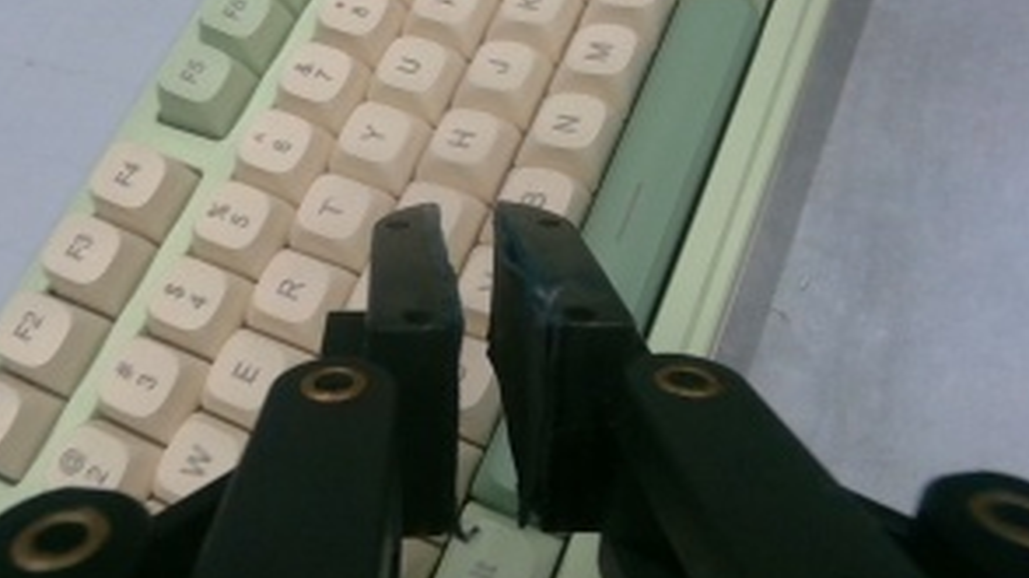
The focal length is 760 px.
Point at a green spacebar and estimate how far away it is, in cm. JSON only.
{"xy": [670, 134], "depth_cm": 14.8}
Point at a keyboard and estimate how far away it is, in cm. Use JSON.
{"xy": [456, 54], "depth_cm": 16.8}
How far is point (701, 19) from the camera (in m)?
0.157
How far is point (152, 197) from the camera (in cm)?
16.1
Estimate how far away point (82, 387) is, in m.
0.154
